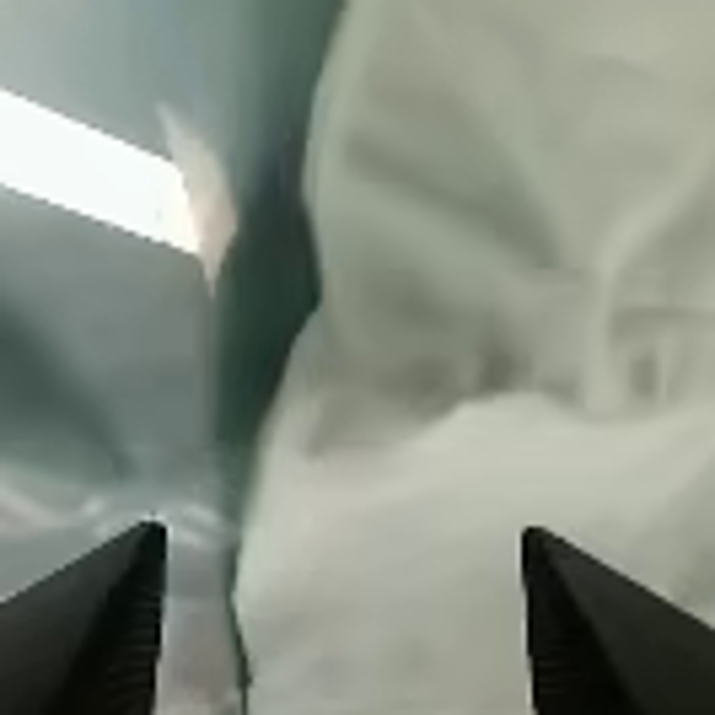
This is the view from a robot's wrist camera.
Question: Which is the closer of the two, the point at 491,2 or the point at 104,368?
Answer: The point at 491,2.

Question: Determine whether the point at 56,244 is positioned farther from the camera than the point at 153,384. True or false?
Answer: False.

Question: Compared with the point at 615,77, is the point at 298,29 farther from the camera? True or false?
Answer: False.

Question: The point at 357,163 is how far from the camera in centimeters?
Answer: ~15 centimetres.

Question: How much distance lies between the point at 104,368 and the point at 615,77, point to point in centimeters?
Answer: ~7 centimetres.

